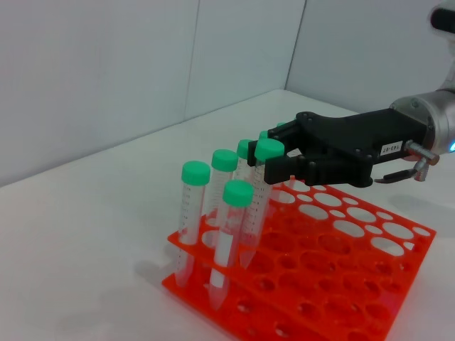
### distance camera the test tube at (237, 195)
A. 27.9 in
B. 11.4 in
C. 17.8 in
B

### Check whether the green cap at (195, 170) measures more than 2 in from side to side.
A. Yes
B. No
B

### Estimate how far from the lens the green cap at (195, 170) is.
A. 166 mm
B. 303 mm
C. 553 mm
B

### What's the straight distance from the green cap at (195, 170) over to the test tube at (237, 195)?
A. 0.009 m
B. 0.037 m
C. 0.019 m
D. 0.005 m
B

